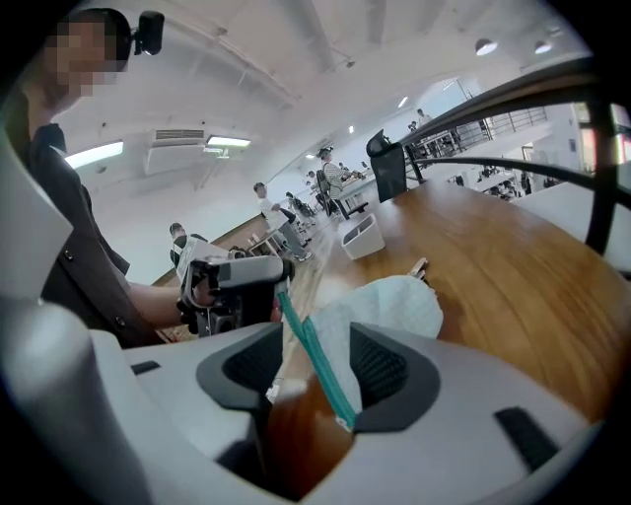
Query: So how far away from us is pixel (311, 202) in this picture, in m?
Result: 4.838 meters.
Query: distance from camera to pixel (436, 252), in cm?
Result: 27.9 centimeters.
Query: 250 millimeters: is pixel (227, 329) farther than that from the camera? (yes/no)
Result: No.
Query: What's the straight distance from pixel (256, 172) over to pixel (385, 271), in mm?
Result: 4885 millimeters.
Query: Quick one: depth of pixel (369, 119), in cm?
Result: 337.7 centimeters.
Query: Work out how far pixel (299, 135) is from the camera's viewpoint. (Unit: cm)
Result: 344.4 centimeters.
